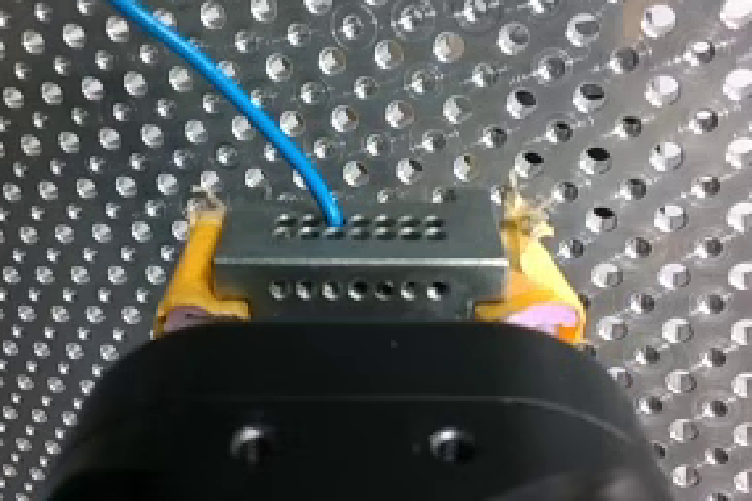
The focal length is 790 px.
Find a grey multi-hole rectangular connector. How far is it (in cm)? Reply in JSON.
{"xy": [410, 262], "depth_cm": 11.6}
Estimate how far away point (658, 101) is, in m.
0.23
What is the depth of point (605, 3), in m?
0.22
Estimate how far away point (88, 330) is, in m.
0.37
